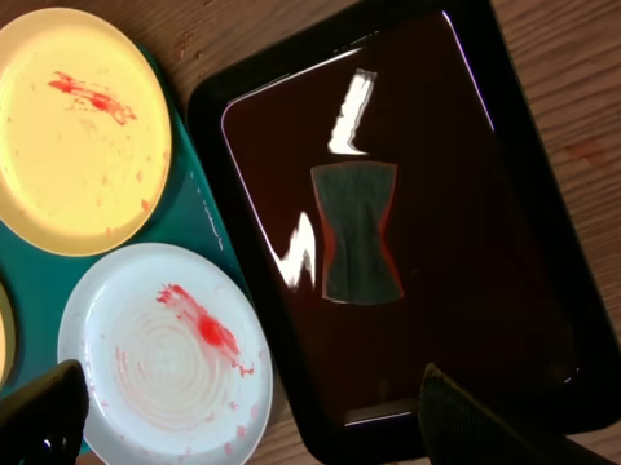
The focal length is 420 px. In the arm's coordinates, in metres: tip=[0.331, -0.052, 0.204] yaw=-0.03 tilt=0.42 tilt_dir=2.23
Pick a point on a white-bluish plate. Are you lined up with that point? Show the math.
White-bluish plate: at (164, 362)
Going straight down, the gripper lands at: (333, 249)
Offset right in the image ≈ -0.128 m
Offset up in the image ≈ -0.095 m
Image right, in the arm's axes = (cos(yaw), sin(yaw)) = (cos(-0.03), sin(-0.03)) = (1.000, -0.030)
Image up, in the arm's axes = (-sin(yaw), cos(yaw)) = (0.030, 1.000)
Move = offset right * image right + offset up * image up = -0.128 * (1.000, -0.030) + (-0.095) * (0.030, 1.000) = (-0.131, -0.091) m
Goal = tip + move = (0.331, -0.052) + (-0.131, -0.091) = (0.200, -0.143) m
Distance to move = sqrt((-0.131)^2 + (-0.091)^2) = 0.160 m
Lined up (within 0.02 m)? 0.160 >= 0.02, so no
